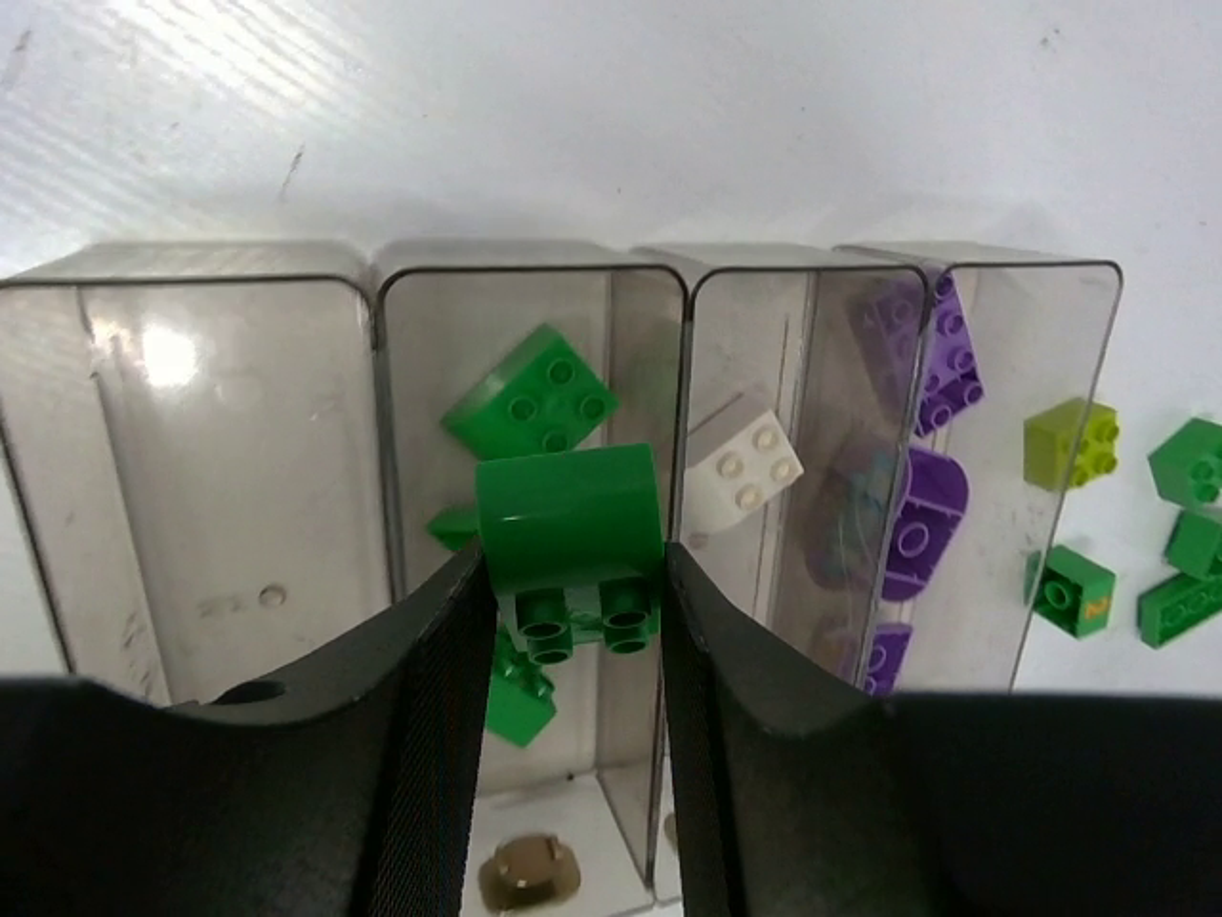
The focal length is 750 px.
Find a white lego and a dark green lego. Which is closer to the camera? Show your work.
White lego: at (739, 453), depth ~ 26.5 cm
Dark green lego: at (1075, 587), depth ~ 35.4 cm
Compare the depths: 26.5 < 35.4
Answer: white lego
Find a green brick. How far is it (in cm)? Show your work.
Location: (541, 402)
Endpoints: (481, 458), (582, 362)
Size in pixels = sqrt((582 - 481)**2 + (458 - 362)**2) = 139 px
Actual size ~ 4.3 cm
Depth = focal length * actual size / size in pixels = 750 * 4.3 / 139 = 23.2 cm
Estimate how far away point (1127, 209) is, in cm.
30.8
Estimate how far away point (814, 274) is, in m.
0.27
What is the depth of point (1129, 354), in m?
0.34
